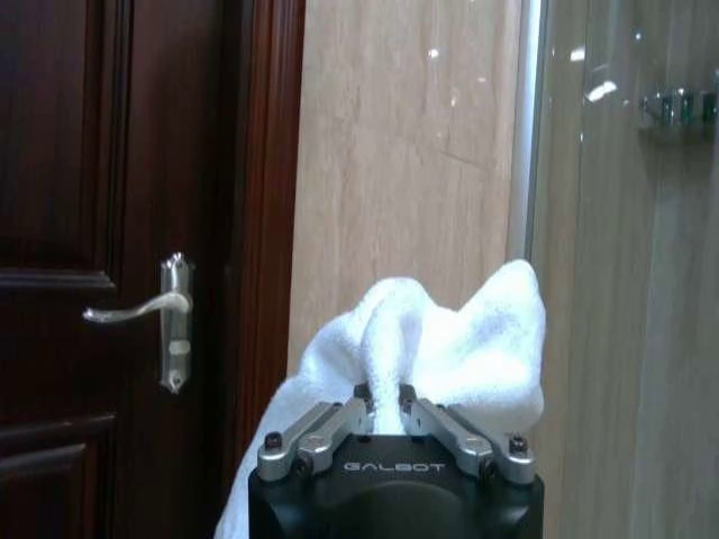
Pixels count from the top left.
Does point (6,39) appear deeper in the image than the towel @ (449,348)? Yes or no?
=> Yes
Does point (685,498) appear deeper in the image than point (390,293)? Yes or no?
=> Yes
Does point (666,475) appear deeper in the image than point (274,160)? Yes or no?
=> Yes
